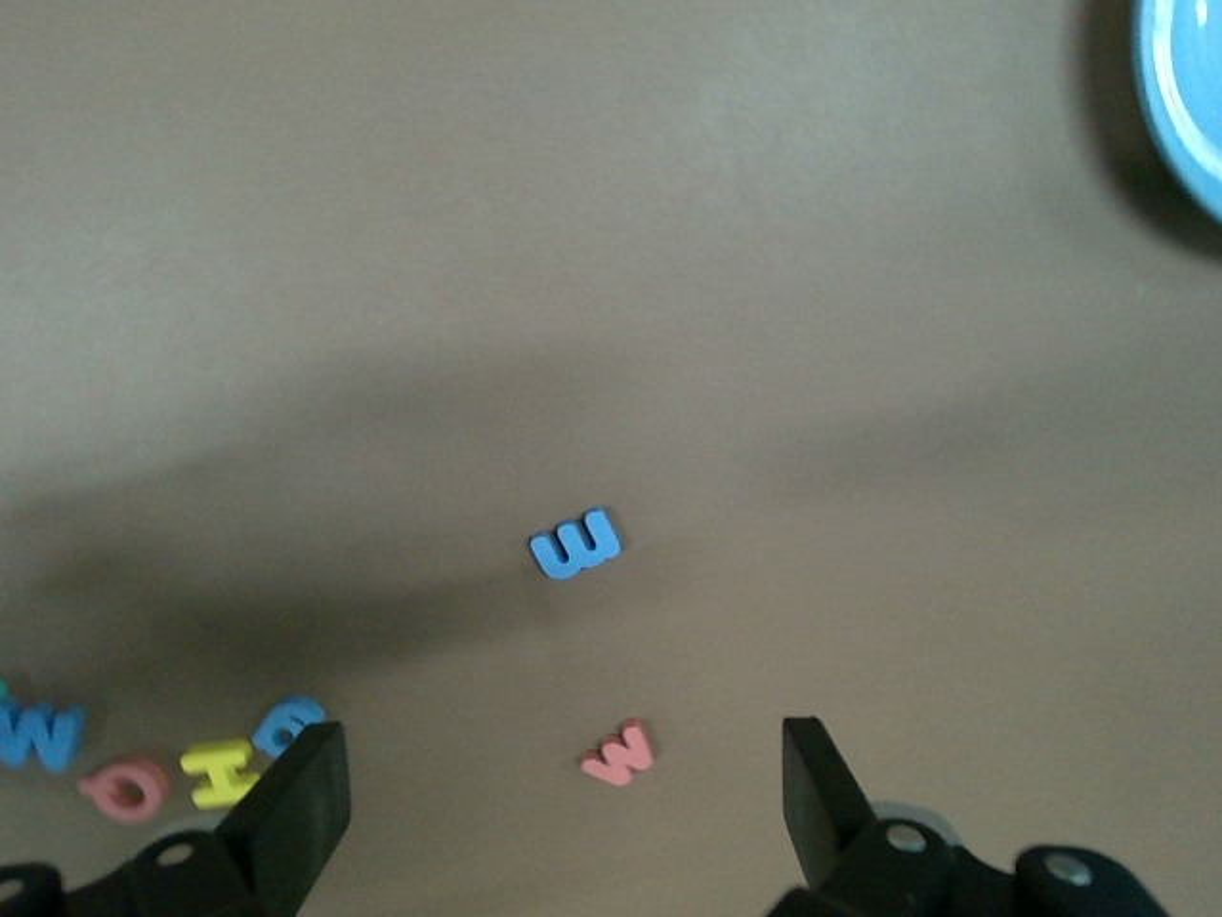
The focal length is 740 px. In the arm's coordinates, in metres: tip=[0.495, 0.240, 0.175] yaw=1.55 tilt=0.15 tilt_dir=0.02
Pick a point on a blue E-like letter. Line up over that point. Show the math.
Blue E-like letter: pixel (575, 547)
Going straight down, the gripper lands at: (584, 488)
Gap right in the picture ≈ -0.004 m
Gap up in the picture ≈ -0.024 m
Picture right, in the arm's axes = (cos(yaw), sin(yaw)) = (cos(1.55), sin(1.55)) = (0.021, 1.000)
Picture up, in the arm's axes = (-sin(yaw), cos(yaw)) = (-1.000, 0.021)
Move = gap right * picture right + gap up * picture up = -0.004 * (0.021, 1.000) + (-0.024) * (-1.000, 0.021) = (0.024, -0.005) m
Goal = tip + move = (0.495, 0.240) + (0.024, -0.005) = (0.519, 0.235) m
Distance to move = sqrt(0.024^2 + (-0.005)^2) = 0.025 m
Lined up to begin with (within 0.02 m)? 0.025 >= 0.02, so no
